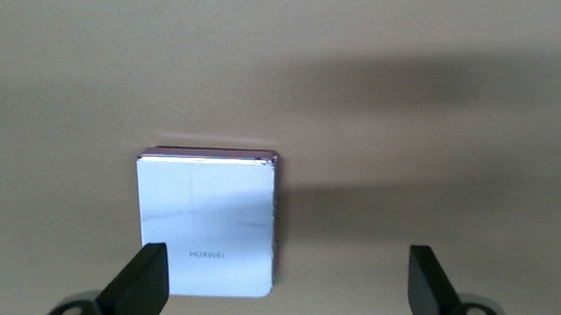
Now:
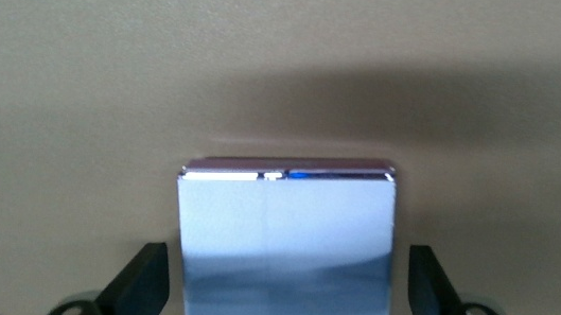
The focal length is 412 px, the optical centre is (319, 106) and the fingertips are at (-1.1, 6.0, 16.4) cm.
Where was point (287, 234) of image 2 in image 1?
[205, 196]
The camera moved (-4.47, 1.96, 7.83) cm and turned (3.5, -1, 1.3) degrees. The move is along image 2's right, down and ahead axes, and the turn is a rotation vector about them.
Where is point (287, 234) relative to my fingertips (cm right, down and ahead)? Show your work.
Match in image 1: (205, 196)
Lens distortion: small
Without the rotation = (205, 196) rotated by (-3.5, 1, -1.3) degrees = (213, 225)
Disparity in x = 213 - 287 = -74 px
Pixels from centre = 213 - 319 = -106 px
Depth = (focal length * move right - pixels from centre * move ahead) / disparity = (412 * (-4.47) - (-106) * 7.83) / (-74) = (-1841.64 - (-829.98)) / (-74) = -1011.66 / (-74) = 13.7 cm
Right of the camera = (x - centre x) * depth / focal length = (287 - 319) * 13.7 / 412 = -1.1 cm
Down from the camera = (y - centre y) * depth / focal length = (234 - 106) * 13.7 / 412 = 4.3 cm
Offset = (right, down, depth) - fingertips = (-1.1, 4.3, 13.7) - (-1.1, 6.0, 16.4) = (0.0, -1.7, -2.7) cm
If I closed now, would that point be between the fingertips? no
